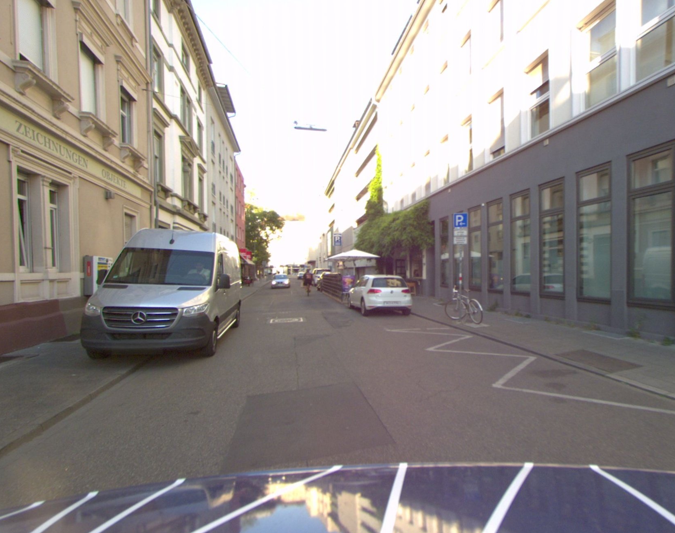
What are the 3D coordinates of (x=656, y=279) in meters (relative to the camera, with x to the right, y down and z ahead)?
(6.47, 0.26, 6.48)

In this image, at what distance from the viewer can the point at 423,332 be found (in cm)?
998

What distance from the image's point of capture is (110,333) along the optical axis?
6.66 metres

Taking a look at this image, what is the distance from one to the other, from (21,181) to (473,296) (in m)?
13.0

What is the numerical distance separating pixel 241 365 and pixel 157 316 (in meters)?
1.69

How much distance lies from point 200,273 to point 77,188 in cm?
453

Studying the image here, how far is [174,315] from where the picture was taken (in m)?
6.87

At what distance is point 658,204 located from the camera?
21.5 ft

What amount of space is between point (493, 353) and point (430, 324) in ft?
14.9

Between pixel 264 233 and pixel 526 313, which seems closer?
pixel 526 313

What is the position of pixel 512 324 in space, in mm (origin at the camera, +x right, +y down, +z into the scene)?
(5131, 1682, 10006)

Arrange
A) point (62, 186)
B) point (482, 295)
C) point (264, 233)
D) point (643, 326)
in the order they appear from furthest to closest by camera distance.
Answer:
1. point (264, 233)
2. point (482, 295)
3. point (62, 186)
4. point (643, 326)

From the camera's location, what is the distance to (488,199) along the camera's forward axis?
489 inches

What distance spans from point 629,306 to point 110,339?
31.6 ft

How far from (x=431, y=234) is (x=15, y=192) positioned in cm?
1459

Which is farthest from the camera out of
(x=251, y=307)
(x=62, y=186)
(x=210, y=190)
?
(x=210, y=190)

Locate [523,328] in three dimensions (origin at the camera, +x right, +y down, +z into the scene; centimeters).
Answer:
(504, 167, 921)

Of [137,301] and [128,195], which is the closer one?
[137,301]

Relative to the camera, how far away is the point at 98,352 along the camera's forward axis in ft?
21.7

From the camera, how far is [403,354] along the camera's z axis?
7273 mm

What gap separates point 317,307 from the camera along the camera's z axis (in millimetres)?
17836

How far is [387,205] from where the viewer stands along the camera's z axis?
27.1 meters
